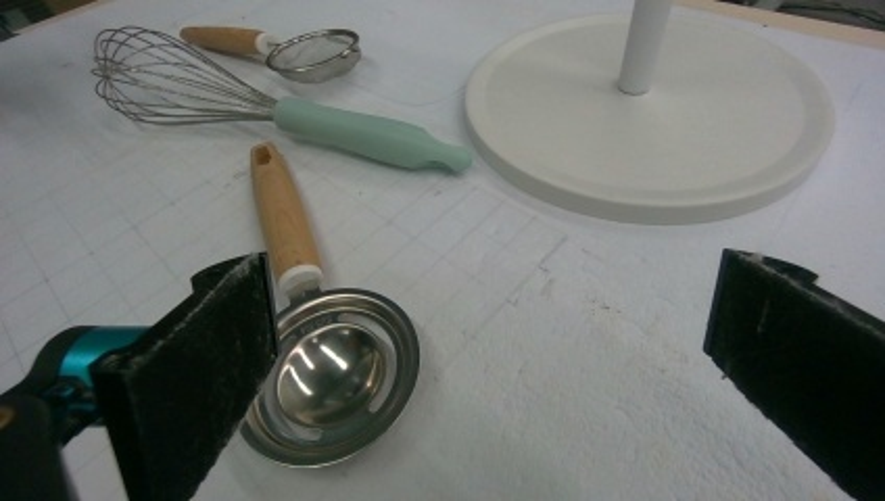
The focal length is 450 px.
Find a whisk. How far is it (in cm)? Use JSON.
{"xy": [163, 84], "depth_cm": 37.0}
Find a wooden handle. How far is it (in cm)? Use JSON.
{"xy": [222, 38], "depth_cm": 37.3}
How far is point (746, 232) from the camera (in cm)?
20.8
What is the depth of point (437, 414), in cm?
17.0
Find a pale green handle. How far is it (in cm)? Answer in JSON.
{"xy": [378, 138], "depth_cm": 25.7}
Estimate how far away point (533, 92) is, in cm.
28.1
